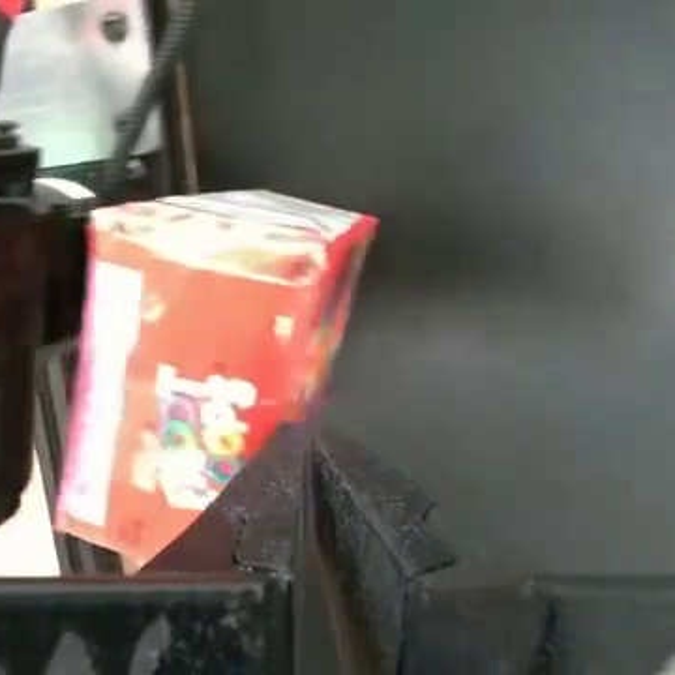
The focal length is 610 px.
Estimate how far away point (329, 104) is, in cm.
20.4
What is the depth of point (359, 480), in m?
0.080
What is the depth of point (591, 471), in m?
0.212
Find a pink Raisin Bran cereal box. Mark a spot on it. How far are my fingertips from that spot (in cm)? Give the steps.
Where the fingertips would meet: at (307, 449), depth ≈ 11.0 cm
Pink Raisin Bran cereal box: at (222, 270), depth ≈ 11.1 cm
Forward = object depth - fingertip depth = 11.1 - 11.0 = 0.1 cm
Right of the fingertips ≈ -1.5 cm
Down from the fingertips ≈ -3.2 cm
Straight-line distance = √(forward² + right² + down²) = √(0.1² + (-1.5)² + (-3.2)²) = 3.5 cm
